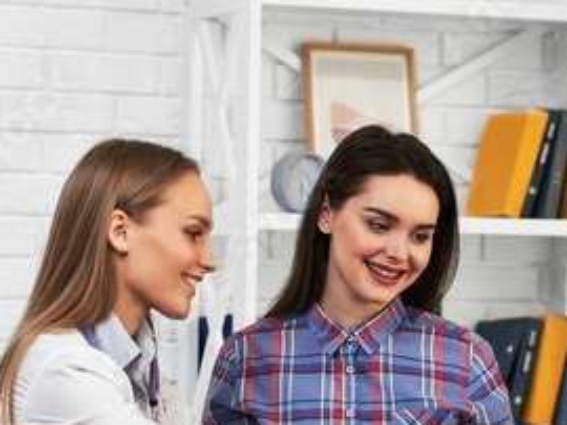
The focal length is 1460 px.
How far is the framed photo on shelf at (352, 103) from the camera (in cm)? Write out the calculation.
Edge pixels: (303, 96), (417, 96)
Physical size: about 26.0 cm
Size in the image = 417 - 303 = 114 px
Depth = focal length * physical size / size in the image = 1460 * 26.0 / 114 = 333.0 cm
